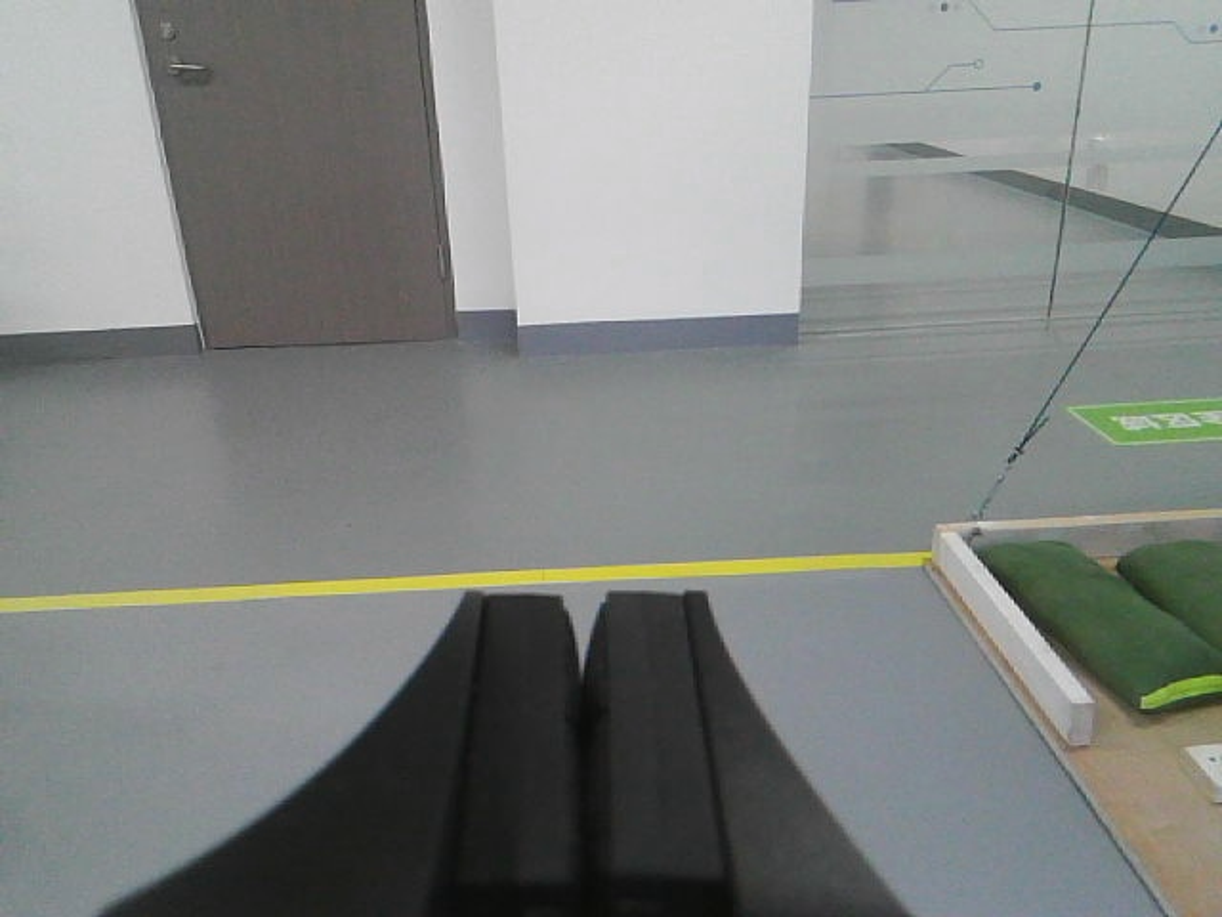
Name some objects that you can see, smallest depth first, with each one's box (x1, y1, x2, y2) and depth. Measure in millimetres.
white plastic part: [1184, 743, 1222, 804], 1272 mm
wooden base frame: [932, 510, 1222, 917], 1301 mm
green sandbag: [980, 541, 1222, 713], 1399 mm
green sandbag: [1117, 541, 1222, 650], 1592 mm
brown door: [136, 0, 454, 348], 3136 mm

